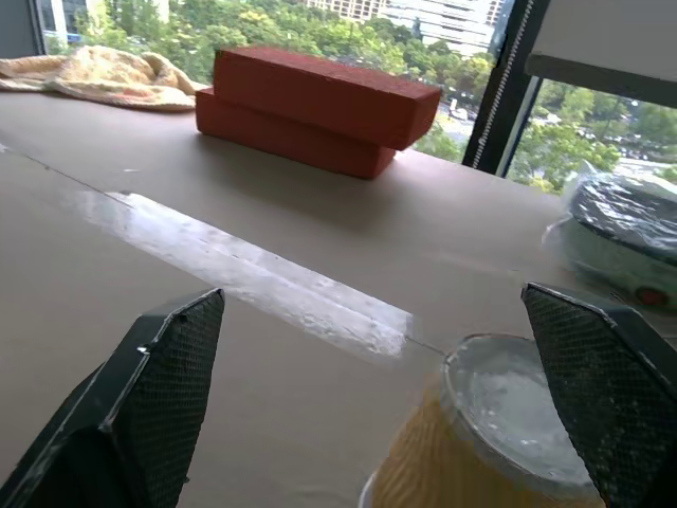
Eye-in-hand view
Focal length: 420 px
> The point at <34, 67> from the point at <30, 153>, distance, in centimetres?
30.0
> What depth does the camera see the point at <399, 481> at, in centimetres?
12.1
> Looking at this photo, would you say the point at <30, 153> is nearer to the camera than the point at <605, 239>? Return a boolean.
False
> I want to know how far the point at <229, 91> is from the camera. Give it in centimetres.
45.7
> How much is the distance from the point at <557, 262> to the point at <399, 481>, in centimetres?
28.9
